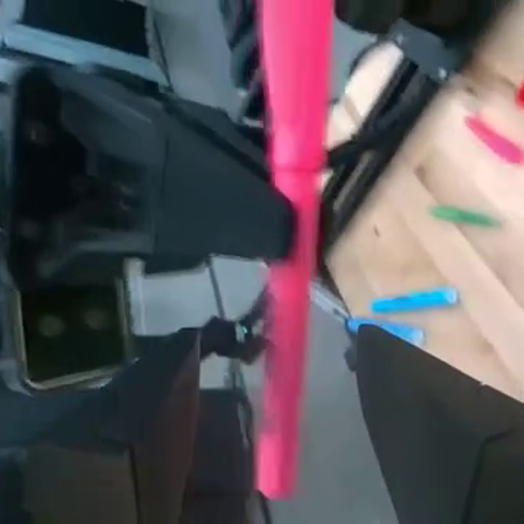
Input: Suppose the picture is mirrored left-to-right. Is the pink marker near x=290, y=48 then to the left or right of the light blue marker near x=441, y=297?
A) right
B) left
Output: A
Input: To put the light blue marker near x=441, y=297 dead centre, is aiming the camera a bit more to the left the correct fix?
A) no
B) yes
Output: A
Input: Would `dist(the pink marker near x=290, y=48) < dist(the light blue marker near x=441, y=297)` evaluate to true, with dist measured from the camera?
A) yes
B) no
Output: A
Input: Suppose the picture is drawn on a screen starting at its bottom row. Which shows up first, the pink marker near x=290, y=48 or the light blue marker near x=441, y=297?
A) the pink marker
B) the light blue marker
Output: B
